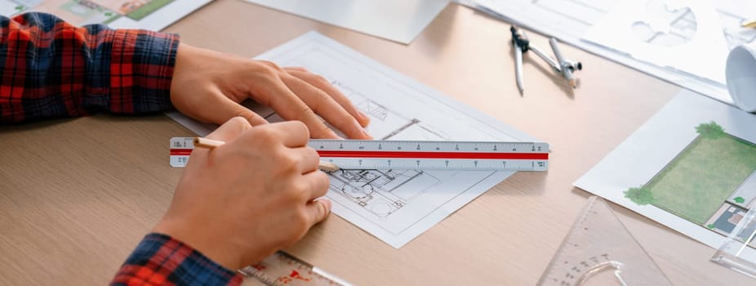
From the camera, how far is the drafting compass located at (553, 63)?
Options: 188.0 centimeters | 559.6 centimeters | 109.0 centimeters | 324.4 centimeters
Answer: 109.0 centimeters
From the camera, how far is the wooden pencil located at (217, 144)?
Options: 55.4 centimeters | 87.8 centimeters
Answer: 87.8 centimeters
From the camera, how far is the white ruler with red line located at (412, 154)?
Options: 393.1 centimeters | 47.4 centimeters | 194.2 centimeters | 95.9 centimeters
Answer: 95.9 centimeters
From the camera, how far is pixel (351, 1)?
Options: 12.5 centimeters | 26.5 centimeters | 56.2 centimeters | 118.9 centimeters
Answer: 118.9 centimeters
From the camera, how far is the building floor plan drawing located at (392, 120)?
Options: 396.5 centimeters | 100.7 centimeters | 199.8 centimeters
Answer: 100.7 centimeters
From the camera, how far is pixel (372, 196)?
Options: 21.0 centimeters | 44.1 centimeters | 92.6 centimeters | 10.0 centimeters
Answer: 92.6 centimeters
